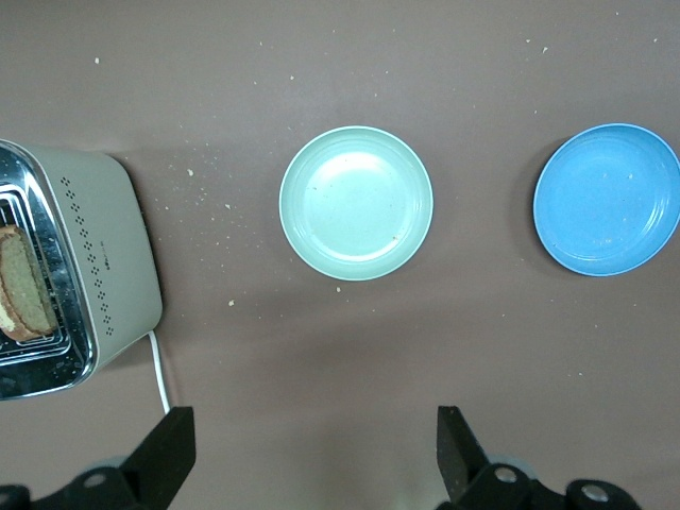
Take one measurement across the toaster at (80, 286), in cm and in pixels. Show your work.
Real size ≈ 25.0 cm
Edges: (80, 152), (80, 383)
Size in pixels = 383 - 152 = 231 px
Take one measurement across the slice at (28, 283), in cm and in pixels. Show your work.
Real size ≈ 9.2 cm
Edges: (28, 238), (28, 339)
Size in pixels = 339 - 238 = 101 px
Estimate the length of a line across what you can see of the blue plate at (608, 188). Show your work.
Real size ≈ 19.8 cm
Edges: (606, 124), (606, 275)
Size in pixels = 275 - 124 = 151 px
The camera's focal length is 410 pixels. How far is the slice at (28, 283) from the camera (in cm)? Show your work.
Distance from the camera = focal length * real size / size in pixels = 410 * 9.2 / 101 = 37.3 cm
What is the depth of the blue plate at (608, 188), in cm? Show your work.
Distance from the camera = focal length * real size / size in pixels = 410 * 19.8 / 151 = 53.8 cm
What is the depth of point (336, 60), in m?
0.521
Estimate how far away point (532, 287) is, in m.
0.572
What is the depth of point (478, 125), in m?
0.536
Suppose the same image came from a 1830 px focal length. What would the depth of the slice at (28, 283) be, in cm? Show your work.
Distance from the camera = focal length * real size / size in pixels = 1830 * 9.2 / 101 = 166.7 cm
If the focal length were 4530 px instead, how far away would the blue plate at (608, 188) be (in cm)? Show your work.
Distance from the camera = focal length * real size / size in pixels = 4530 * 19.8 / 151 = 594.0 cm
